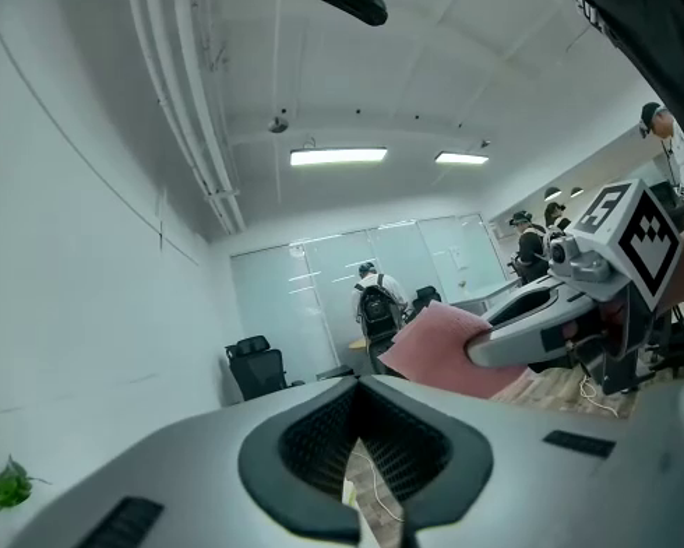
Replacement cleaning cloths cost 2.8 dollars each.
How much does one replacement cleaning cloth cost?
2.8 dollars.
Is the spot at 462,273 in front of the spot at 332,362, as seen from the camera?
No
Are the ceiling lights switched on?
Yes, the ceiling lights are on.
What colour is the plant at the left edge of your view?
Green.
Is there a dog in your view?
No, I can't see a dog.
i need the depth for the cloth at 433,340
Approximately 0.17 m
